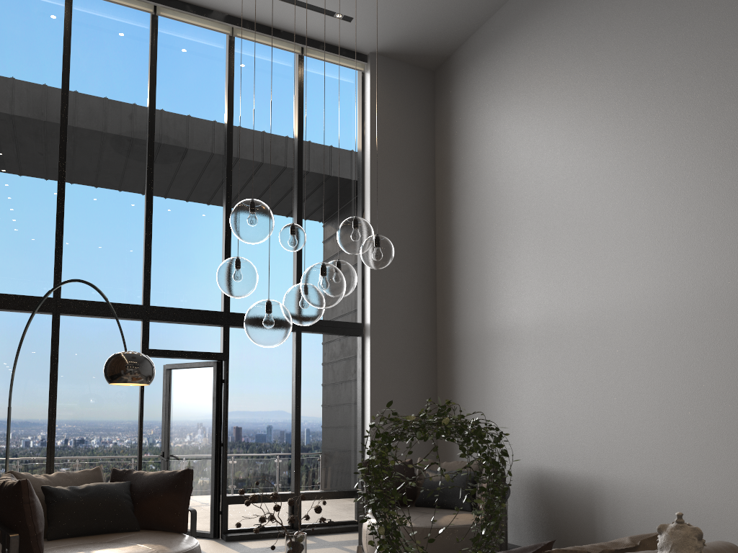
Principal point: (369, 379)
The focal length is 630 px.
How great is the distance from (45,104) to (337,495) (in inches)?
207

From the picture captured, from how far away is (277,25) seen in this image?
7436mm

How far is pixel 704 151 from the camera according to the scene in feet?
15.7

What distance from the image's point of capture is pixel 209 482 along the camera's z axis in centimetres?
705

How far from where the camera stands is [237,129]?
24.3 feet

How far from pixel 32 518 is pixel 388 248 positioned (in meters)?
2.78

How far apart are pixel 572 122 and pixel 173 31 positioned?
180 inches

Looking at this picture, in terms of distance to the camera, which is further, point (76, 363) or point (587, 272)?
point (76, 363)

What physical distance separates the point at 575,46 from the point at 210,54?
160 inches

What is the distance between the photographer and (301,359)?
7.55m

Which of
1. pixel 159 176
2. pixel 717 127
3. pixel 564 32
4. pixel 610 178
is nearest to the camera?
pixel 717 127

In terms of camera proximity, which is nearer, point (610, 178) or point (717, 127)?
point (717, 127)

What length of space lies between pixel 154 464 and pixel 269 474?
15.3 ft

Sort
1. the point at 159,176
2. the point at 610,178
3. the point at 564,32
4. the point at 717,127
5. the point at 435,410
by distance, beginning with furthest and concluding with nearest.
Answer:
the point at 435,410 → the point at 159,176 → the point at 564,32 → the point at 610,178 → the point at 717,127

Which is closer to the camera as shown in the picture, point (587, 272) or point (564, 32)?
point (587, 272)

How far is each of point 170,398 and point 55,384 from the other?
1406 millimetres

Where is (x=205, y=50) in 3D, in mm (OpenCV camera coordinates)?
(-1891, -3807, 7307)

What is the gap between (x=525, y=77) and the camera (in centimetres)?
669

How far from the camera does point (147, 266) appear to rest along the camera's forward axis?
6742 mm

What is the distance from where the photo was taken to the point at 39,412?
629 centimetres

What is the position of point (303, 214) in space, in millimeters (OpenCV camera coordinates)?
(-796, -2006, 7699)

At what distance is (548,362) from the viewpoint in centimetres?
623

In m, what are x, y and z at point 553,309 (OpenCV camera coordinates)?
(1.81, -0.68, 6.19)
